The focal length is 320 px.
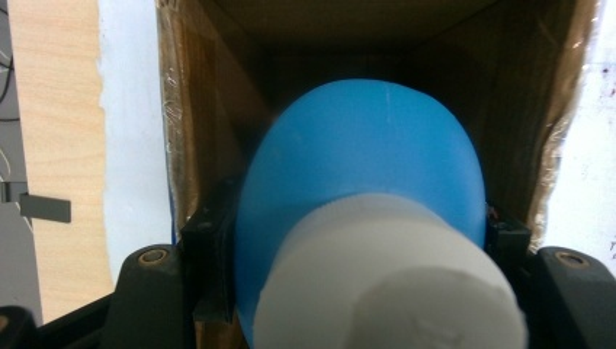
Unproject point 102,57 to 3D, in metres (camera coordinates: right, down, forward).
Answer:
(-0.158, -0.090, 0.240)

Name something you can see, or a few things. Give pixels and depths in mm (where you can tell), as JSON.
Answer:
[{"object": "white cap", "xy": [385, 284]}, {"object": "open cardboard box", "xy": [218, 109], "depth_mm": 105}, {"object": "blue bottle", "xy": [363, 167], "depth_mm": 69}]

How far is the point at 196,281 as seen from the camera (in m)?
0.071

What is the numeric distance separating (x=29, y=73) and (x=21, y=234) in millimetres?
156

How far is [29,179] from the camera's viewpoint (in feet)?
0.902

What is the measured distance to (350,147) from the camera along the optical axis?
70 mm

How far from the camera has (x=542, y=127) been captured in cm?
8.0

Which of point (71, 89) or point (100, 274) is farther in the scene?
point (100, 274)

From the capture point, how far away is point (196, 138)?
0.084 m

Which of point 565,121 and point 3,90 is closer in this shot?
point 565,121

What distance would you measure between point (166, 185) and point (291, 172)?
0.219 m

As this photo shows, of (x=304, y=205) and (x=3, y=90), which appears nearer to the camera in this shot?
(x=304, y=205)

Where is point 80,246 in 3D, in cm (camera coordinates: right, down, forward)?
(-20.9, 6.6, 28.7)

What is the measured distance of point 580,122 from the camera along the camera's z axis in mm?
235

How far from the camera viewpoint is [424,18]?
11.6cm

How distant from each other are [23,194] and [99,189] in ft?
0.234

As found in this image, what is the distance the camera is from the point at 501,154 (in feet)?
0.265
